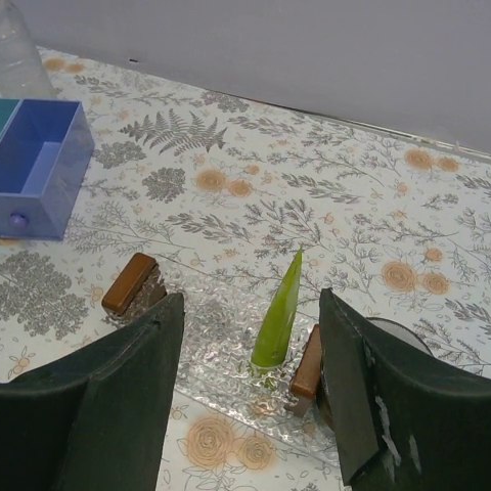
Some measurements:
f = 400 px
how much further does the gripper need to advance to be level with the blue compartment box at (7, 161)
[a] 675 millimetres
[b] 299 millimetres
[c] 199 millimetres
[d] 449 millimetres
[b]
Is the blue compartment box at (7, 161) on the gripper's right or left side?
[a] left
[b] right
[a]
